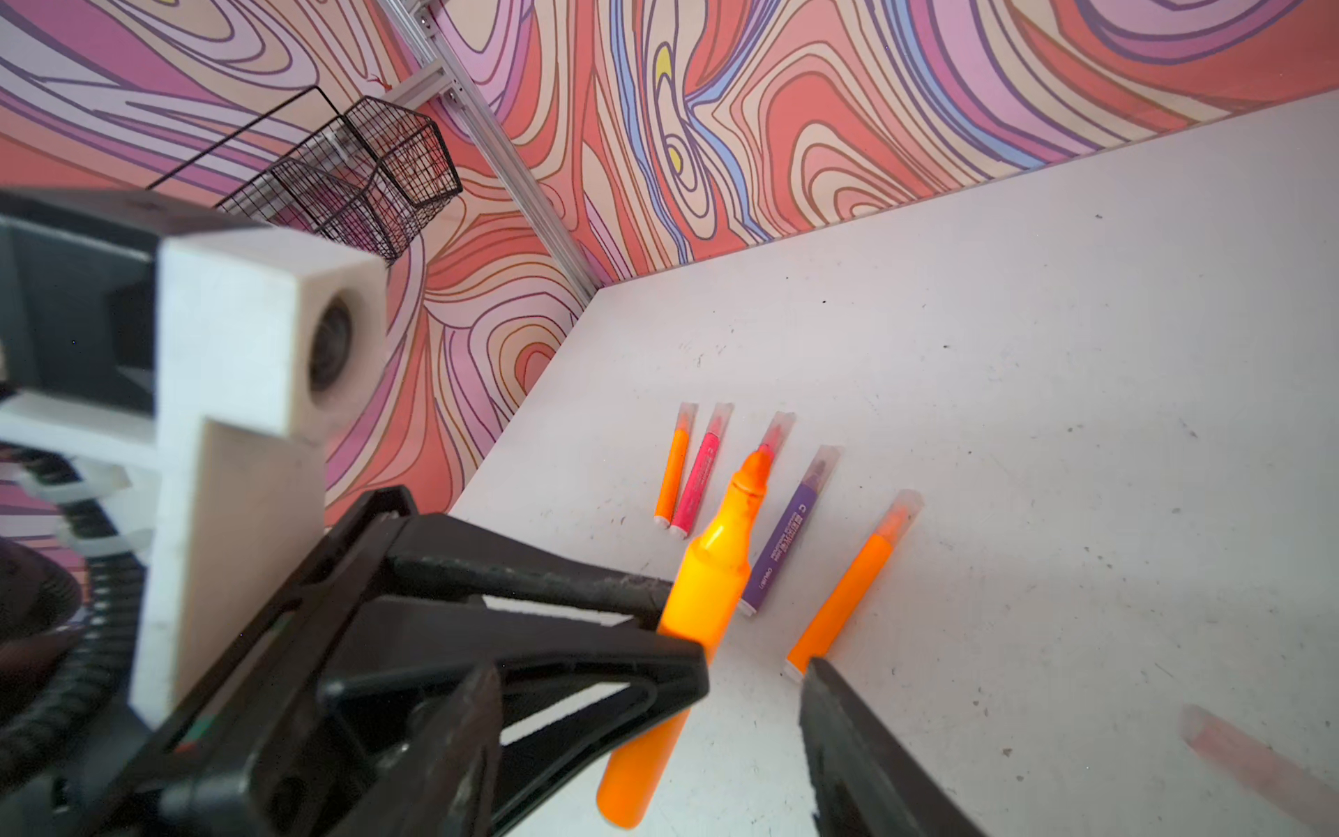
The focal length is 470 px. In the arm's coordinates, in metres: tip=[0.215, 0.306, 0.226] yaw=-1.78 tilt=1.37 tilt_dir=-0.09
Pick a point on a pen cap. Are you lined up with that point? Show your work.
Pen cap: pixel (909, 501)
Where the gripper would land if lowered straight down: below the image
Gap right in the image ≈ 0.082 m
Gap up in the image ≈ 0.174 m
Image right, in the arm's axes = (cos(yaw), sin(yaw)) = (cos(-1.78), sin(-1.78)) = (-0.208, -0.978)
Image up, in the arm's axes = (-sin(yaw), cos(yaw)) = (0.978, -0.208)
Move = gap right × image right + gap up × image up = 0.082 × (-0.208, -0.978) + 0.174 × (0.978, -0.208) = (0.153, -0.116) m
New position = tip + move = (0.215, 0.306) + (0.153, -0.116) = (0.368, 0.190) m
Distance to move = √(0.153² + (-0.116)²) = 0.192 m
Lined up (within 0.02 m)? 0.192 ≥ 0.02, so no
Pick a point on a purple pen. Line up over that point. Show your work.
Purple pen: pixel (797, 513)
Where the gripper would land if lowered straight down: below the image
Gap right in the image ≈ 0.010 m
Gap up in the image ≈ 0.186 m
Image right, in the arm's axes = (cos(yaw), sin(yaw)) = (cos(-1.78), sin(-1.78)) = (-0.208, -0.978)
Image up, in the arm's axes = (-sin(yaw), cos(yaw)) = (0.978, -0.208)
Move = gap right × image right + gap up × image up = 0.010 × (-0.208, -0.978) + 0.186 × (0.978, -0.208) = (0.180, -0.048) m
New position = tip + move = (0.215, 0.306) + (0.180, -0.048) = (0.395, 0.258) m
Distance to move = √(0.180² + (-0.048)²) = 0.186 m
Lined up before the move (within 0.02 m)? 0.186 ≥ 0.02, so no
